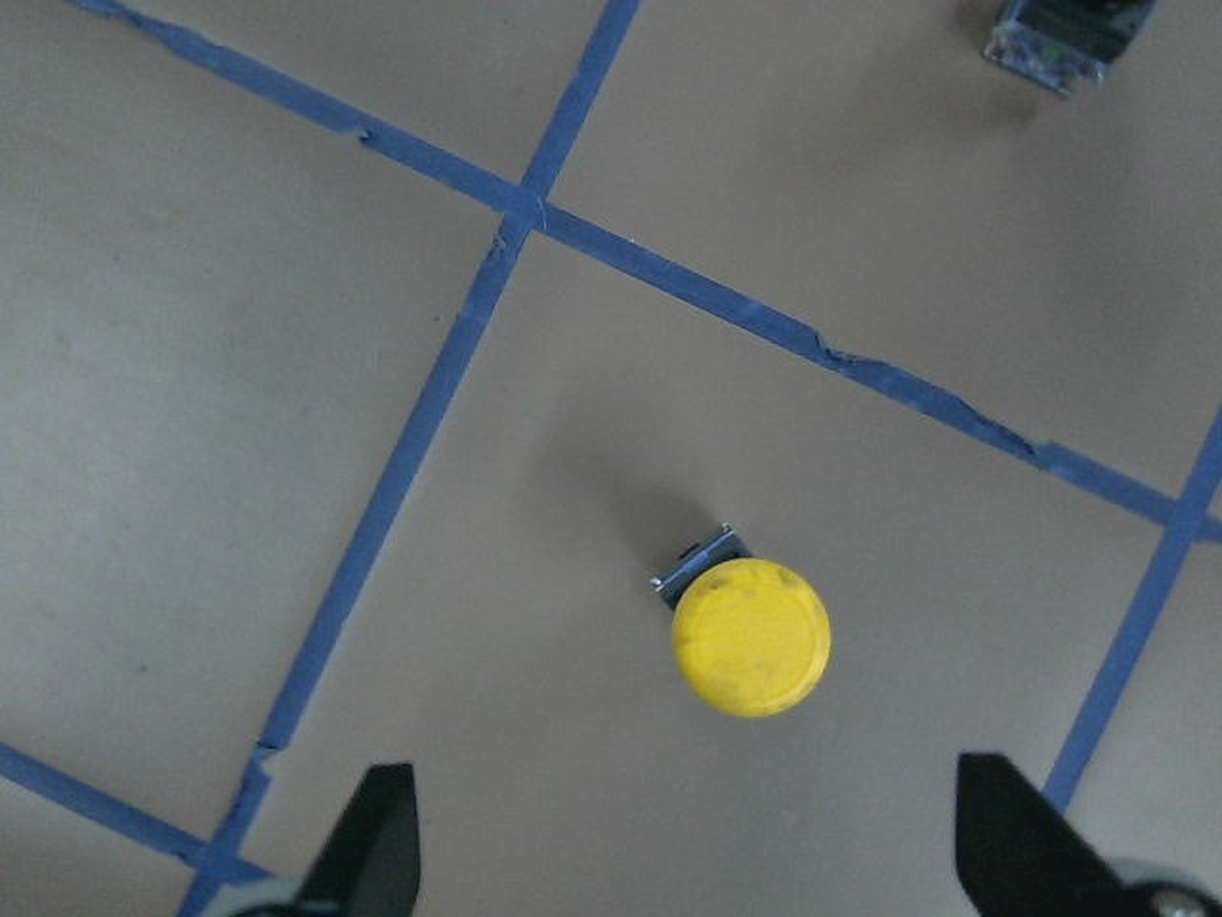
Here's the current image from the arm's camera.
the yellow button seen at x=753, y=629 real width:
0.038 metres
